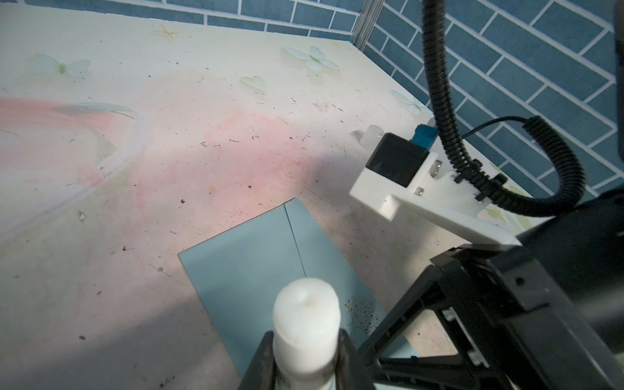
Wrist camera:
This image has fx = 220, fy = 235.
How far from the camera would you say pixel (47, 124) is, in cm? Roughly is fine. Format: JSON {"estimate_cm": 18}
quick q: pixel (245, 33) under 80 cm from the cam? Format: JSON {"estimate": true}
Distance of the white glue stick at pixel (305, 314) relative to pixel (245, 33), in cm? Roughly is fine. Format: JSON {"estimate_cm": 47}
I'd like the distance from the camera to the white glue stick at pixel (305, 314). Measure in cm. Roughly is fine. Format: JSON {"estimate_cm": 7}
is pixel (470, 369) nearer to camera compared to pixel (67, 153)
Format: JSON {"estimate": true}
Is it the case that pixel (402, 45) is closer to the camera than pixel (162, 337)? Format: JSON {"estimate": false}
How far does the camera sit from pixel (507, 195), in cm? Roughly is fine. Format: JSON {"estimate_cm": 12}
